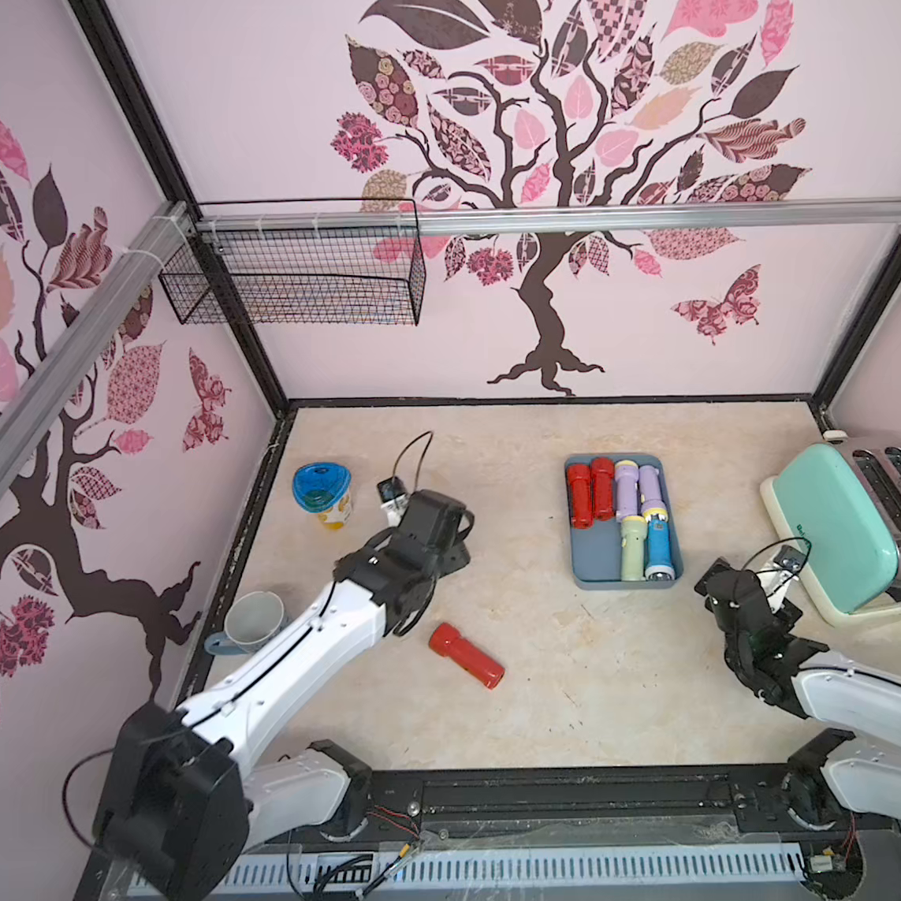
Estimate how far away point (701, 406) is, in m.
1.227
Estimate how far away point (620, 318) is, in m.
1.149
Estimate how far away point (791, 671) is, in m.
0.629
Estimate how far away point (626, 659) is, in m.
0.889
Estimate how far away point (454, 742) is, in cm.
81.1
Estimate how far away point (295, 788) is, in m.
0.555
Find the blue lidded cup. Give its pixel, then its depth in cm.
(324, 489), 96.6 cm
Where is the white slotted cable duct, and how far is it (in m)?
(765, 858), 0.720 m
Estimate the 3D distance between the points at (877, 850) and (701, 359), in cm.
86.1
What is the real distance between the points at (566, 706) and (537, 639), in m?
0.111
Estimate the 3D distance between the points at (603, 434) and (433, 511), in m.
0.619
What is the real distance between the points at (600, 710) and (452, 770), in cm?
22.3
